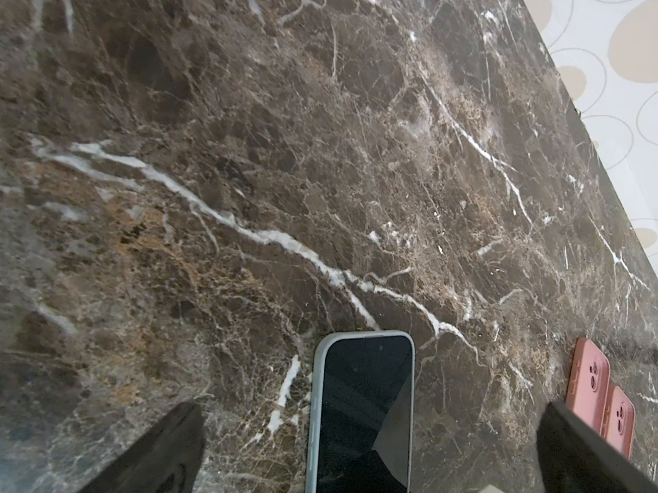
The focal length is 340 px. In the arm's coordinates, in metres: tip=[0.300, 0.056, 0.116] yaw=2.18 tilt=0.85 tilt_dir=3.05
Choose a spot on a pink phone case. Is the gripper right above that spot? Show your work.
Pink phone case: at (587, 393)
Spot straight below the gripper: (244, 357)
Error right in the image ≈ 0.410 m
Error up in the image ≈ -0.089 m
Image right, in the arm's axes = (cos(yaw), sin(yaw)) = (cos(2.18), sin(2.18)) = (-0.572, 0.820)
Image up, in the arm's axes = (-sin(yaw), cos(yaw)) = (-0.820, -0.572)
Move = error right · image right + error up · image up = 0.410 · (-0.572, 0.820) + (-0.089) · (-0.820, -0.572) = (-0.162, 0.387) m
Target = tip + move = (0.300, 0.056) + (-0.162, 0.387) = (0.138, 0.443) m
Distance to move = √((-0.162)² + 0.387²) = 0.420 m
Lined up (within 0.02 m)? 0.420 ≥ 0.02, so no
